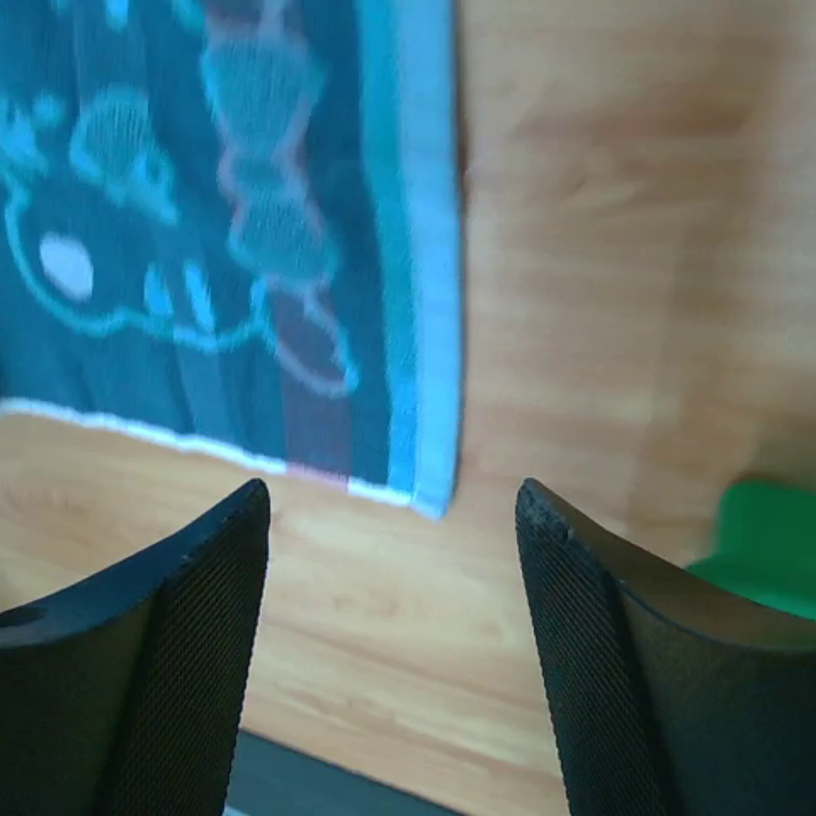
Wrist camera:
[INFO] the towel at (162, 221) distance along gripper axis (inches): 4.6
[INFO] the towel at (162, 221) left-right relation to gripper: left
